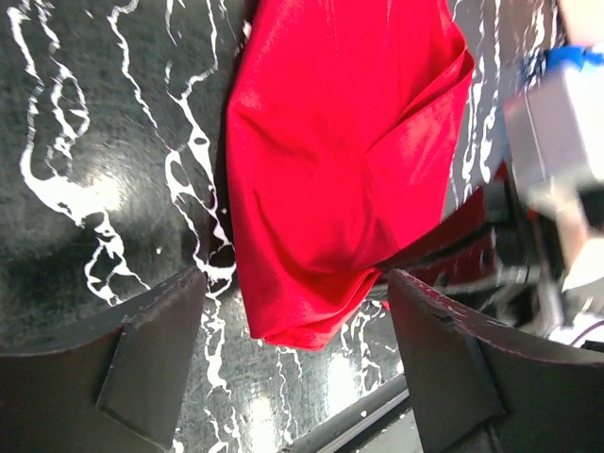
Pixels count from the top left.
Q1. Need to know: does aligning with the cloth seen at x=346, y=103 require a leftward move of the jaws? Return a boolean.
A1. false

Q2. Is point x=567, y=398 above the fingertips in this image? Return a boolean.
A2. False.

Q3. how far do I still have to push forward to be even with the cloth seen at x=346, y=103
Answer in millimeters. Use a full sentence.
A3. Along the tool axis, the cloth seen at x=346, y=103 sits beyond the tool tip by 139mm.

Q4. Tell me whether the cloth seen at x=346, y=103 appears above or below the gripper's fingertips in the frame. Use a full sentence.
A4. In the frame, the cloth seen at x=346, y=103 is above the gripper's fingertips.

